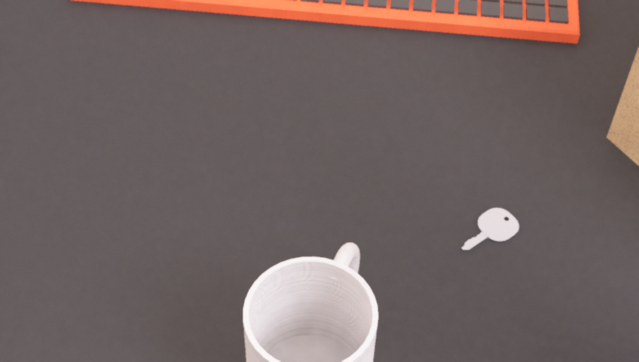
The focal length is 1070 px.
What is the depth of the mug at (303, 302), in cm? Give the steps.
True size ≈ 7.7 cm
Edges: (245, 302), (375, 302)
Size in pixels = 375 − 245 = 130 px
Distance = focal length × true size / size in pixels = 1070 × 7.7 / 130 = 63.4 cm
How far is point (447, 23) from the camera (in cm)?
89.2
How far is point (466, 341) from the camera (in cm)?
72.0
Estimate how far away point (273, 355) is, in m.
0.706
